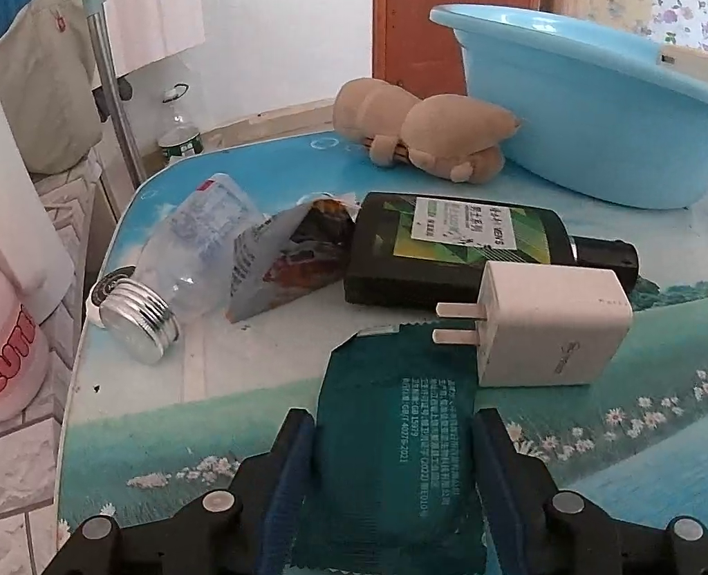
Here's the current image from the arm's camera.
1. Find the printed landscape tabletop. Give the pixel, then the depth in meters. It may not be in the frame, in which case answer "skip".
664,471, 0.097 meters
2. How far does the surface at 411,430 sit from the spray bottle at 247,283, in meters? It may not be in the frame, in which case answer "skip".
skip
